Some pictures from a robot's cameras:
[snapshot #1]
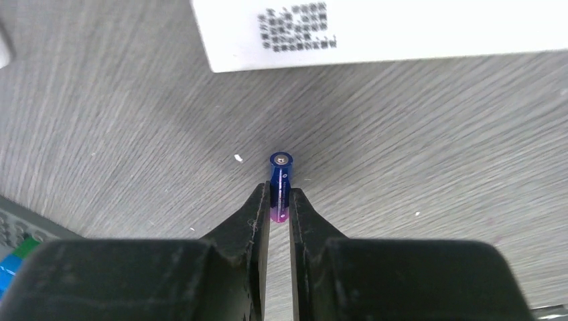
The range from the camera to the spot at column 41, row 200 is 22.5 cm.
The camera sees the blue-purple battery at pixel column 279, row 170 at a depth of 13.6 cm.
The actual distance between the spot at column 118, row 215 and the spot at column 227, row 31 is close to 17.3 cm.
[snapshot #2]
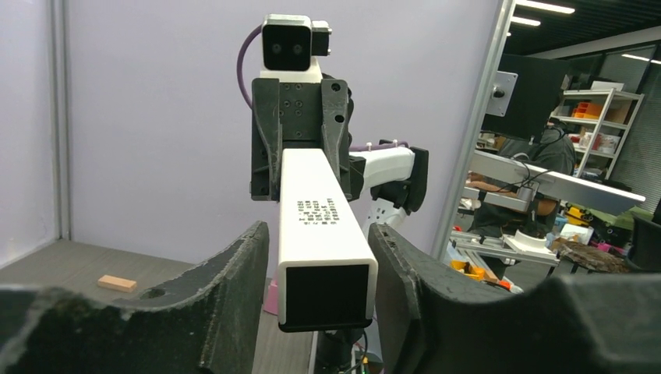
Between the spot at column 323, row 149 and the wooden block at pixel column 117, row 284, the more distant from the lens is the wooden block at pixel column 117, row 284.
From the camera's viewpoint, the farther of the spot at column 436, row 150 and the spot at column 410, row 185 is the spot at column 436, row 150.
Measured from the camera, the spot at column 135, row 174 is 89.0 cm away.
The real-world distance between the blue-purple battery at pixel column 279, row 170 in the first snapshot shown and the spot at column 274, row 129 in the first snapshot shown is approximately 1.9 cm.
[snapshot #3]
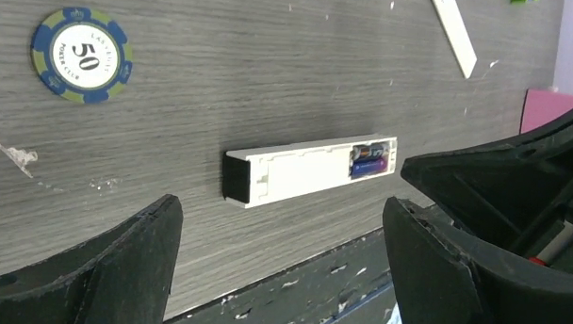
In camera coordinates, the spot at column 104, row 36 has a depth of 17.7 cm.
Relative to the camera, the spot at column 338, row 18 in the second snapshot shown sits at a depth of 78.4 cm.
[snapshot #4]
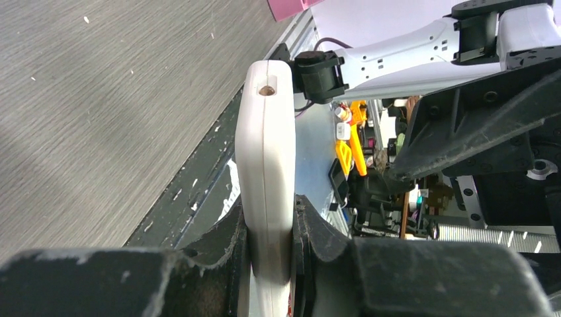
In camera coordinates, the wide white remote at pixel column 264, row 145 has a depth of 7.4 cm.
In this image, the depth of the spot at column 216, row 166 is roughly 44.4 cm.
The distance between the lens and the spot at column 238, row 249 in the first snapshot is 7.2 cm.
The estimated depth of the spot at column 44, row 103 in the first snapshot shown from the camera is 16.0 cm.
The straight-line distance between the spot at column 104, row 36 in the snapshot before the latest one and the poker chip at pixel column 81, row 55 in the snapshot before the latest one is 1.3 cm.
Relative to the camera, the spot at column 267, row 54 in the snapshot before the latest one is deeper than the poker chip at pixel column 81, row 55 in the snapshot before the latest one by 7.2 cm.
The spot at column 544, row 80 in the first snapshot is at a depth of 10.0 cm.
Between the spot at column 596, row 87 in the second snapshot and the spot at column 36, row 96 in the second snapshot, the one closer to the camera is the spot at column 36, row 96 in the second snapshot.
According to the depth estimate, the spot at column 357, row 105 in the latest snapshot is 106.1 cm from the camera.
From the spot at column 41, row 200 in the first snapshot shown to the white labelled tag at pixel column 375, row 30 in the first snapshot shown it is 26.8 cm.
